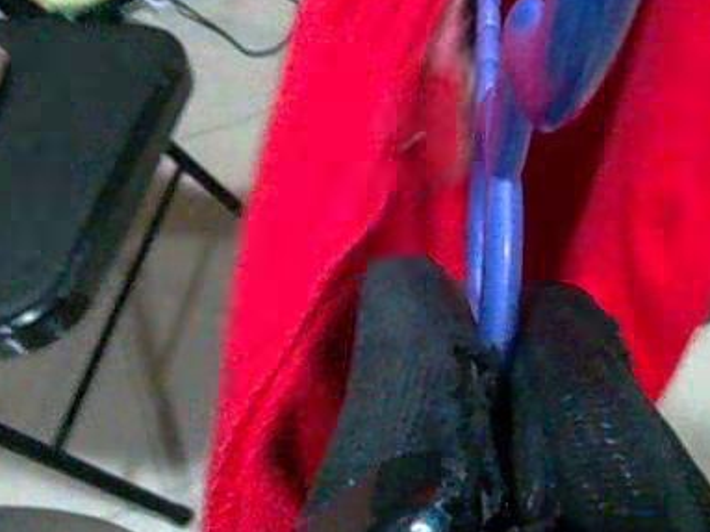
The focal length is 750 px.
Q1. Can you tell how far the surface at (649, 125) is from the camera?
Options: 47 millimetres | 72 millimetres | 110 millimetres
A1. 110 millimetres

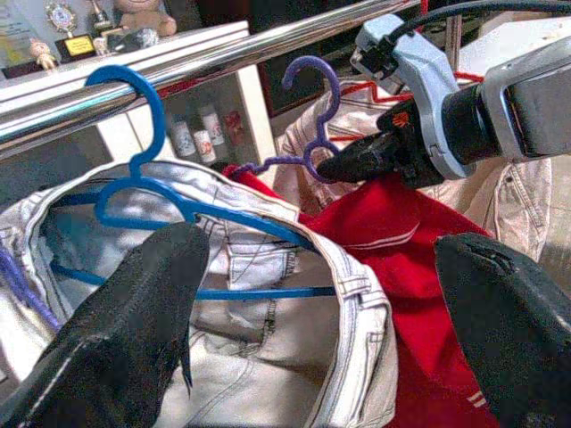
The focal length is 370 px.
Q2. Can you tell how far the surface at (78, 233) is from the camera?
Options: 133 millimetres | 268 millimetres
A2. 268 millimetres

